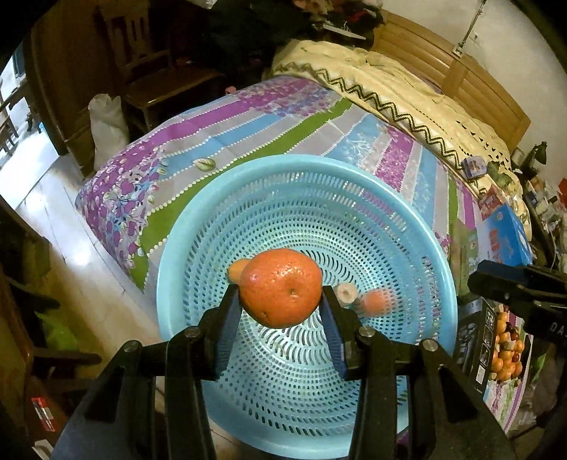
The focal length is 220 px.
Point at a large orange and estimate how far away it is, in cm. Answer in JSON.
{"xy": [280, 285], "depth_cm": 10.1}
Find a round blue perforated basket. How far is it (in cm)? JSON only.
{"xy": [280, 395], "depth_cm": 20.5}
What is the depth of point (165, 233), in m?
0.284
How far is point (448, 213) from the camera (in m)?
0.472
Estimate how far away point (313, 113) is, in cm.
53.8
